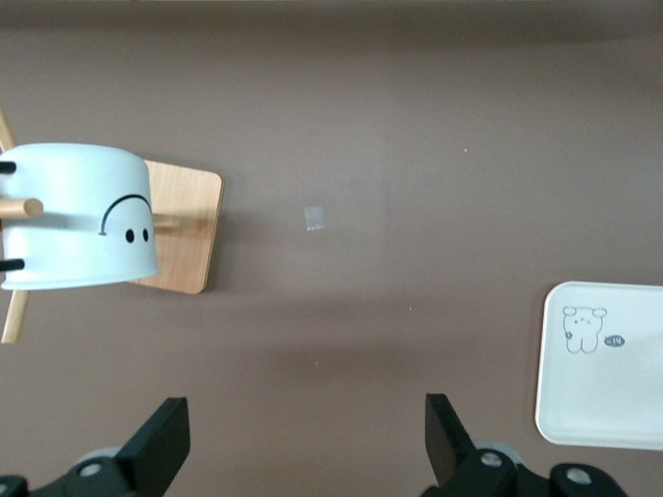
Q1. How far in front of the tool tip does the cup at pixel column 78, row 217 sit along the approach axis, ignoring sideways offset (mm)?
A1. 87 mm

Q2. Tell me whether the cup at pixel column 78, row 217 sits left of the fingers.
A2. yes

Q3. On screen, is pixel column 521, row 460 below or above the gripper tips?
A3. below

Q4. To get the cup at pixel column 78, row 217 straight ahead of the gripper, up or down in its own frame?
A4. up

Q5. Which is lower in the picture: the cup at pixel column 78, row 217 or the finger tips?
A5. the finger tips

